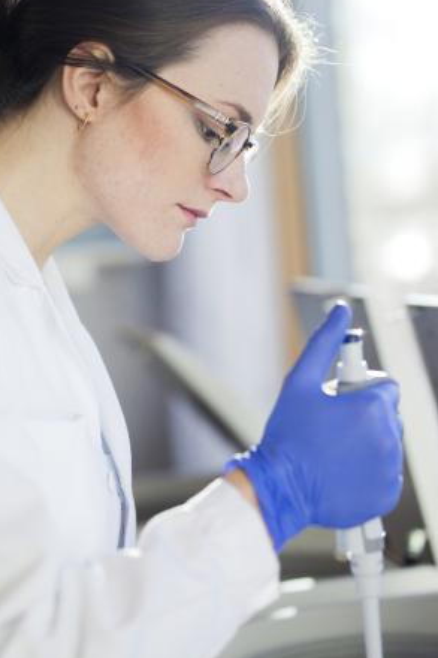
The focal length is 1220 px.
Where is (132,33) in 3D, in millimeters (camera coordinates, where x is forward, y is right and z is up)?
(1215, -88, 298)

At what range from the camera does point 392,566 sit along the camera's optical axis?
2119 mm

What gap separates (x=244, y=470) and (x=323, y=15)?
2444 millimetres

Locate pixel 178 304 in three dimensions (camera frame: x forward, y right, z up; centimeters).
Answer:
(359, -12, 7)

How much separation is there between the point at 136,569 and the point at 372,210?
2346mm

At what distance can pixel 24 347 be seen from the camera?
3.62 feet

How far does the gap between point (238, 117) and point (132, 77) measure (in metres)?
0.12

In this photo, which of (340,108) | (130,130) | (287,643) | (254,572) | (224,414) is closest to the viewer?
(254,572)

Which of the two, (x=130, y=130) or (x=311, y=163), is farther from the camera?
(x=311, y=163)

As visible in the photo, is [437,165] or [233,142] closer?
[233,142]

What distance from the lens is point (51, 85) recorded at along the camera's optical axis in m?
1.28

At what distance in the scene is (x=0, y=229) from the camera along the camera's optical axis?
47.6 inches

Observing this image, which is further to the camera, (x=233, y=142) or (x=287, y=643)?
(x=287, y=643)

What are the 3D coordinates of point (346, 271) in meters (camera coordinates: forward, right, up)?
(3.36, 0.35, 0.16)

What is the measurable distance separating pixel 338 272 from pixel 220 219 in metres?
0.37

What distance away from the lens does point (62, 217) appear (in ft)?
4.28

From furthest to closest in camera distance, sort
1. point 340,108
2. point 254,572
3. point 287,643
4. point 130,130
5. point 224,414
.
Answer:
point 340,108
point 224,414
point 287,643
point 130,130
point 254,572

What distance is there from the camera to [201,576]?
955 mm

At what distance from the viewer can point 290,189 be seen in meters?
3.39

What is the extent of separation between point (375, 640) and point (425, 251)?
1.87m

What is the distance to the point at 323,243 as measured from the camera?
341 centimetres

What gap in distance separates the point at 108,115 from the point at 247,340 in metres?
2.13

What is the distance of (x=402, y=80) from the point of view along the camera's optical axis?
2.91 meters
